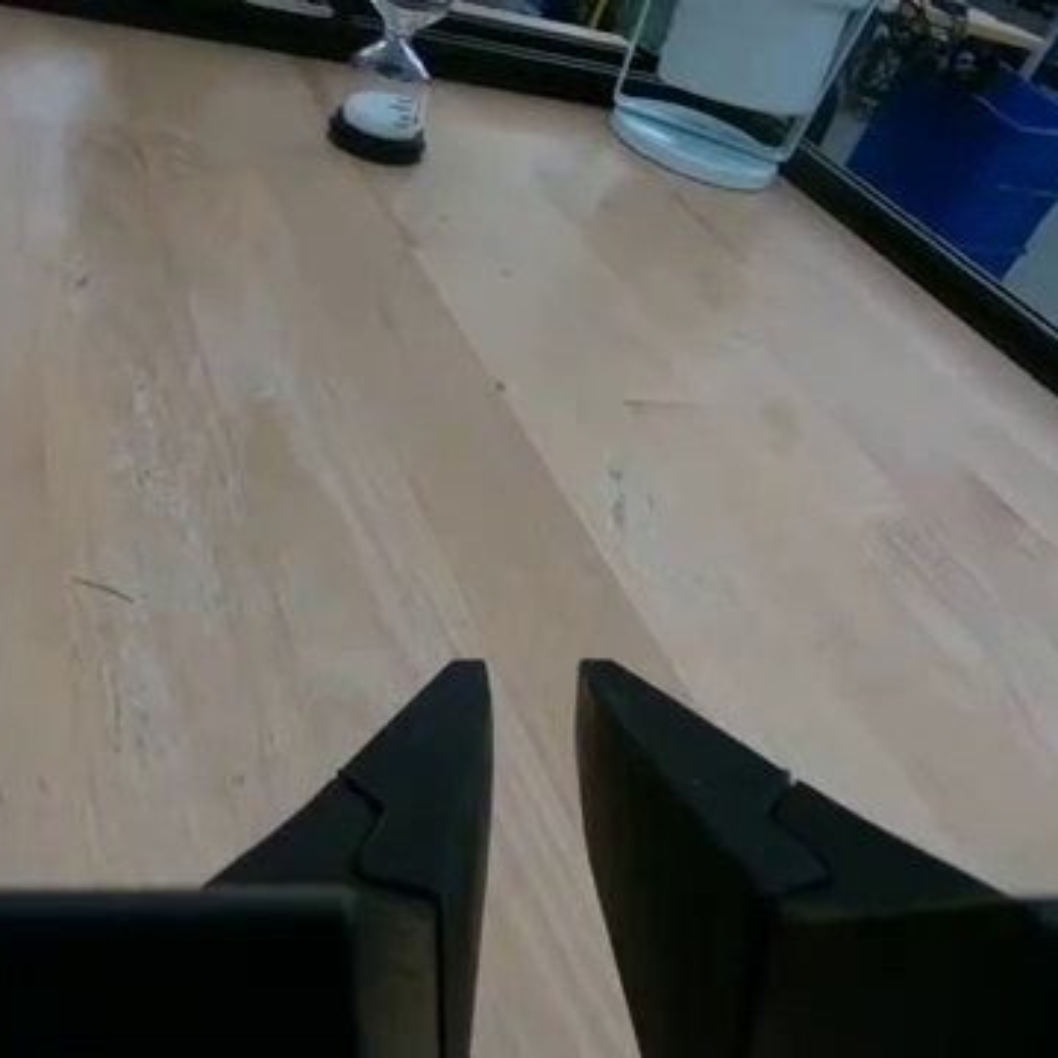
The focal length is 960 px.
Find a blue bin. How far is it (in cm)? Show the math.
Pixel: (974, 157)
Endpoints: (893, 92), (1050, 205)
Span in the image = sqrt((1050 - 893)^2 + (205 - 92)^2) = 193 px
True span ≈ 58.0 cm
Depth = focal length * true span / span in the image = 960 * 58.0 / 193 = 288.5 cm
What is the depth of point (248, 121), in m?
0.430
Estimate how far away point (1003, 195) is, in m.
2.775
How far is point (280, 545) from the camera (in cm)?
23.6
